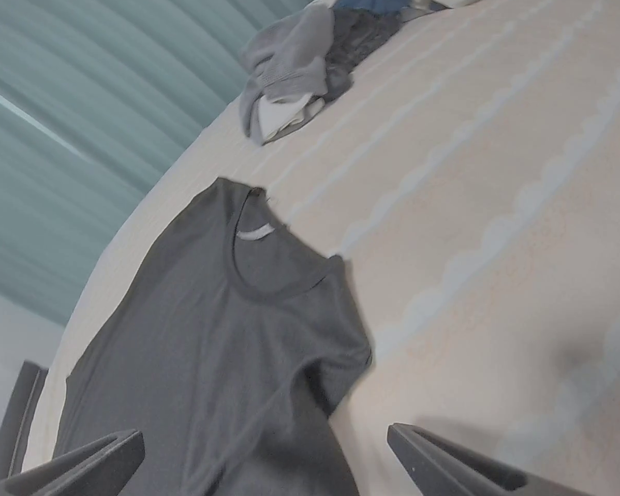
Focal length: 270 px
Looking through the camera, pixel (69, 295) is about 1.661 meters away.
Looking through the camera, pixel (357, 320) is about 0.149 meters away.
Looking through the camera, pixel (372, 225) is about 0.189 meters away.
